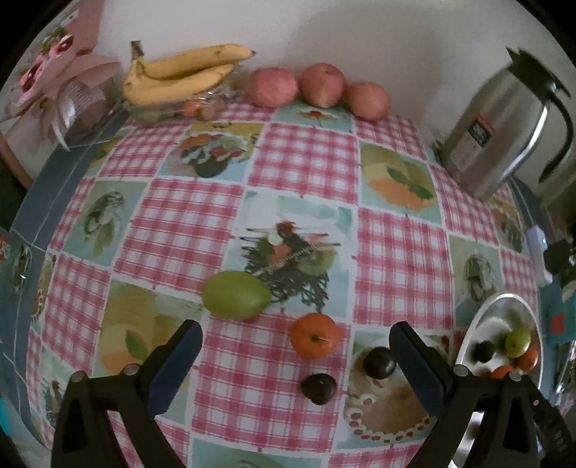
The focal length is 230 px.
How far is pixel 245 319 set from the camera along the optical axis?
0.594 feet

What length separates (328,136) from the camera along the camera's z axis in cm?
29.4

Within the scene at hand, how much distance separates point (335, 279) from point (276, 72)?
1.022ft

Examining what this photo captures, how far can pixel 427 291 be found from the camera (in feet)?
0.657

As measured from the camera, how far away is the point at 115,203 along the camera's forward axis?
229 mm

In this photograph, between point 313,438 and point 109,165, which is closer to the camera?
point 313,438

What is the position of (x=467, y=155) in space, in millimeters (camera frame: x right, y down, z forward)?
(271, -129, 248)

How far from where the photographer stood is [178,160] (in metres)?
0.260

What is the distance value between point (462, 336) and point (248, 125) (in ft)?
1.277

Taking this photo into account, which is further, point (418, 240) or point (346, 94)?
point (346, 94)

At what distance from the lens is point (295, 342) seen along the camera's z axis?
154mm

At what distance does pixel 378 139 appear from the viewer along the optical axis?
0.305 metres

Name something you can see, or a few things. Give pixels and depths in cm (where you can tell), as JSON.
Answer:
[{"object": "green fruit", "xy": [235, 295], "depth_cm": 15.8}, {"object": "steel kettle", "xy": [499, 129]}, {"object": "steel bowl", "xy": [473, 334]}]

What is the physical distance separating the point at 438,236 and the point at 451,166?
0.499ft

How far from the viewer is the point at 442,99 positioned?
0.998ft

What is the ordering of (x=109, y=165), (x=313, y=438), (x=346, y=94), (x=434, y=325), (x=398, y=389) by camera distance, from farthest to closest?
(x=346, y=94) → (x=109, y=165) → (x=434, y=325) → (x=398, y=389) → (x=313, y=438)

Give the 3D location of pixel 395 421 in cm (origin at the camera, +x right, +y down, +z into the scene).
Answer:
(10.0, 17.2, 13.8)

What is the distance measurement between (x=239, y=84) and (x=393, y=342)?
407mm
